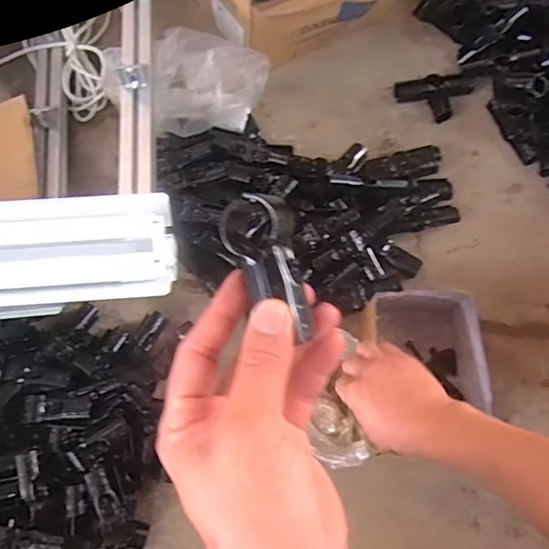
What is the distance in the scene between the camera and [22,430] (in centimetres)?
64.9

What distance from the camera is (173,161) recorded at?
0.83 m

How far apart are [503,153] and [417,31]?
0.31 meters

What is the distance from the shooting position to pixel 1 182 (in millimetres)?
776

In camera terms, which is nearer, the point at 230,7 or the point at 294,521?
the point at 294,521

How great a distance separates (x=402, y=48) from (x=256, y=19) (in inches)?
11.85

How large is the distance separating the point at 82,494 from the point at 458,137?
30.80 inches

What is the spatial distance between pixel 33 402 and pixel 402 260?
0.54 metres

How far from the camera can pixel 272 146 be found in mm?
836

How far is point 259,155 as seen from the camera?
83.1 centimetres

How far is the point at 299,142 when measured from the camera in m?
0.89

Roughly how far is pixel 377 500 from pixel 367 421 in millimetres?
202

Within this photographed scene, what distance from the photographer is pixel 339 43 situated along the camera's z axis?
39.62 inches

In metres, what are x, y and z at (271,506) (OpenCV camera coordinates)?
(-0.001, 0.098, 0.218)

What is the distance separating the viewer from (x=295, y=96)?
0.94m

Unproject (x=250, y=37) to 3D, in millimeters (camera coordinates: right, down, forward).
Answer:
(-41, -403, 882)

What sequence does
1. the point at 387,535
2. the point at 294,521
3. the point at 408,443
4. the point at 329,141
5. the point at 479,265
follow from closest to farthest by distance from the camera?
the point at 294,521
the point at 408,443
the point at 387,535
the point at 479,265
the point at 329,141

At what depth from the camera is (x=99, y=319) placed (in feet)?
2.43

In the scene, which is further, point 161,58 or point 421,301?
point 161,58

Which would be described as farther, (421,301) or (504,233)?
(504,233)

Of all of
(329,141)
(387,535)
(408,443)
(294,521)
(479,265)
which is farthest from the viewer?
(329,141)

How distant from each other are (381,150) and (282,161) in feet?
0.59

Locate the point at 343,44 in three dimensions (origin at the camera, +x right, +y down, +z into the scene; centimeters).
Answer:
(13.4, -44.5, 100.6)
